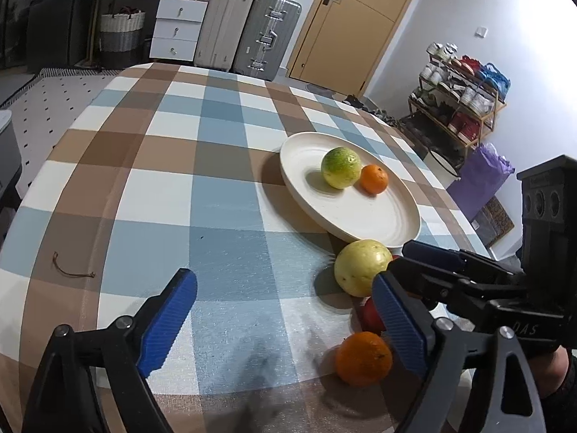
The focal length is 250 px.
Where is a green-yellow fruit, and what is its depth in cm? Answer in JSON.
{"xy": [361, 261], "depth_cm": 21.9}
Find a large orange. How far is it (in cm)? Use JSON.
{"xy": [363, 358], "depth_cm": 16.2}
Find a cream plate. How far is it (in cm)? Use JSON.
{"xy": [387, 218], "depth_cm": 36.9}
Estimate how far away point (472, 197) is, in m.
1.439
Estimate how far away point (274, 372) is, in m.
0.167
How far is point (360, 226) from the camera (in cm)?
32.8
